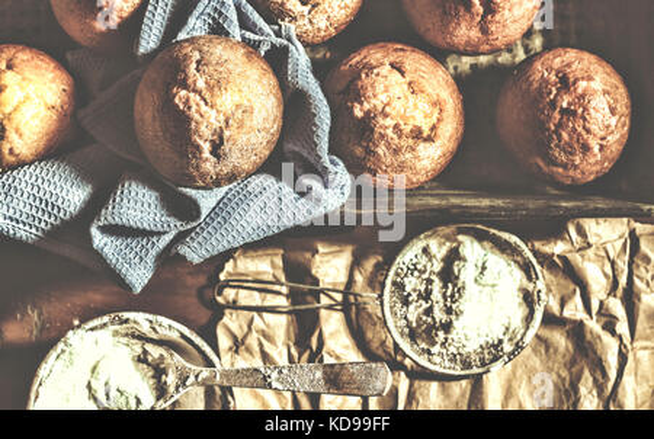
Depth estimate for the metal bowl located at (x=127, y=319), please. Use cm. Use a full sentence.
The metal bowl located at (x=127, y=319) is at a depth of 42.5 cm.
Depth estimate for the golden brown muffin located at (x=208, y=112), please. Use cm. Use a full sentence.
The golden brown muffin located at (x=208, y=112) is at a depth of 36.1 cm.
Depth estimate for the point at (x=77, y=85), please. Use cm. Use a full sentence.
The point at (x=77, y=85) is at a depth of 41.8 cm.
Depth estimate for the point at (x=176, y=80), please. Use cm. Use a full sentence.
The point at (x=176, y=80) is at a depth of 36.2 cm.
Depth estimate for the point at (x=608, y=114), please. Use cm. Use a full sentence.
The point at (x=608, y=114) is at a depth of 39.1 cm.
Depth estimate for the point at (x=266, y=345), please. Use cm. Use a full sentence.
The point at (x=266, y=345) is at a depth of 44.4 cm.
